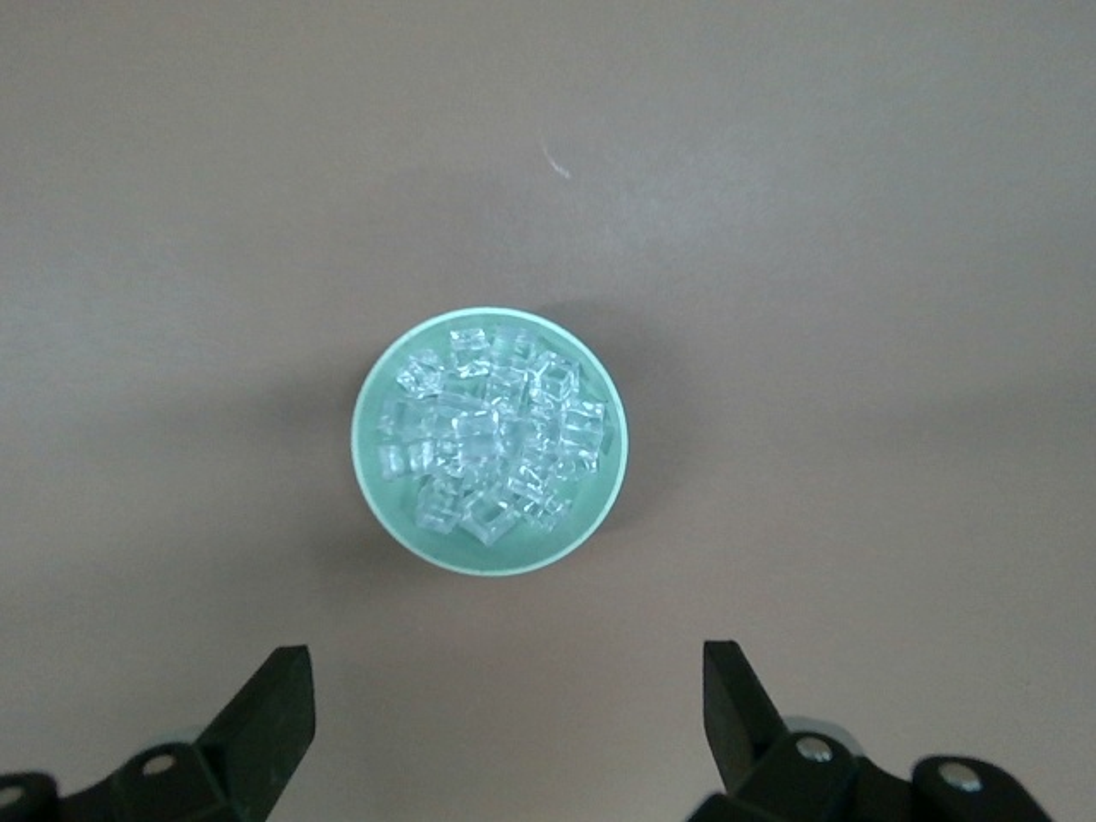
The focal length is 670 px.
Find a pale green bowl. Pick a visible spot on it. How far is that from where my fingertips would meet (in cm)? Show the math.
Where the fingertips would meet: pixel (508, 655), depth ≈ 16.4 cm
Pale green bowl: pixel (526, 548), depth ≈ 34.4 cm
Forward = object depth - fingertip depth = 34.4 - 16.4 = 18.0 cm
Right of the fingertips ≈ -0.2 cm
Down from the fingertips ≈ 1.0 cm
Straight-line distance = √(forward² + right² + down²) = √(18.0² + (-0.2)² + 1.0²) = 18.0 cm
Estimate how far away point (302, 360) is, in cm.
37.0
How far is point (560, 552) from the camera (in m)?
0.33
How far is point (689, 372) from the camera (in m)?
0.37
